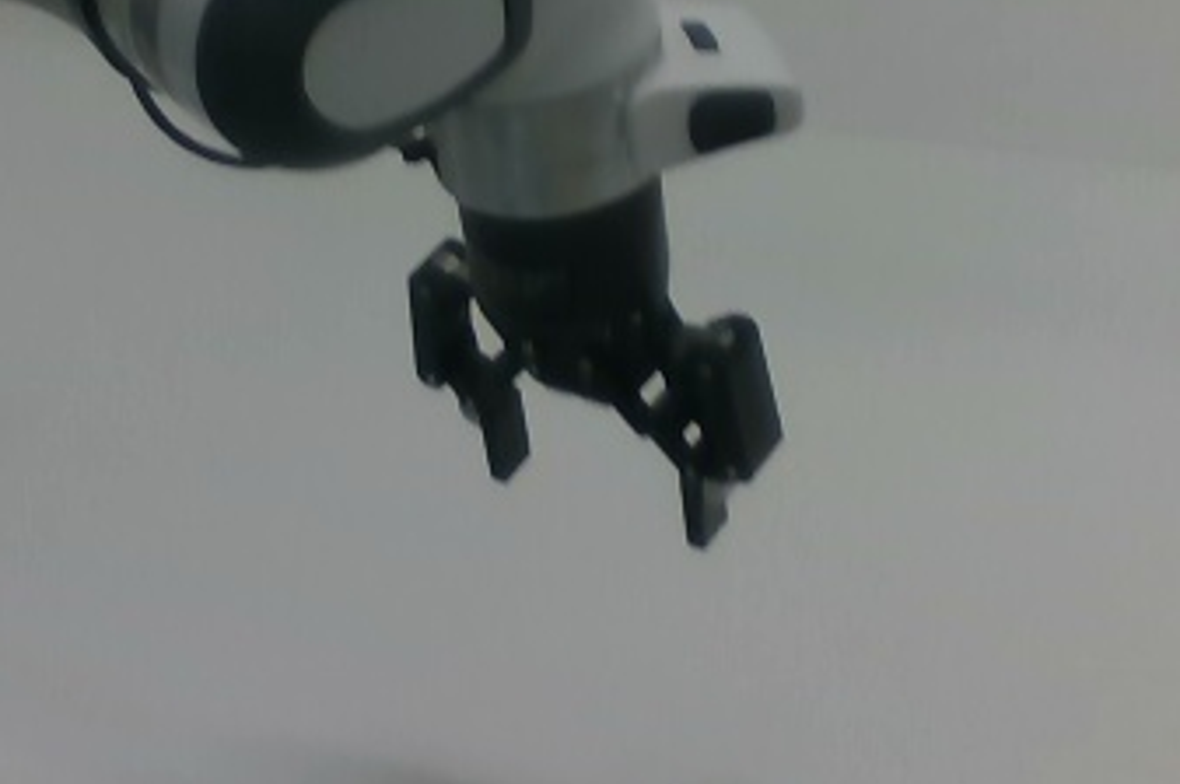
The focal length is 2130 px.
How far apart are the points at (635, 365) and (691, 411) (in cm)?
3.9
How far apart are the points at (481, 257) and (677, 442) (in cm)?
10.6
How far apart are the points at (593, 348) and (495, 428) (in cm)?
8.8
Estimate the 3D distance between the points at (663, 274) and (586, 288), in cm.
3.7
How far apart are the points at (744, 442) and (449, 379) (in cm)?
13.7
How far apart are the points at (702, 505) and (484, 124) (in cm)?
19.5
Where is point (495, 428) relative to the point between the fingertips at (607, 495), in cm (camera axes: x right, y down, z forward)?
-4.5, -2.6, 0.4
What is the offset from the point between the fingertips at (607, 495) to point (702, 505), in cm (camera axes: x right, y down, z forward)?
3.2, -0.2, -4.3
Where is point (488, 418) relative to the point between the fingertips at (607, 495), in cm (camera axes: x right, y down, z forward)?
-4.8, -3.1, -0.1
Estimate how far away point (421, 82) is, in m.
0.65
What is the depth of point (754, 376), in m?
0.78
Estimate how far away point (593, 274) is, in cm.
74.9
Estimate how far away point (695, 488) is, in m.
0.80
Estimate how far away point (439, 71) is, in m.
0.65
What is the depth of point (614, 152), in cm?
71.8
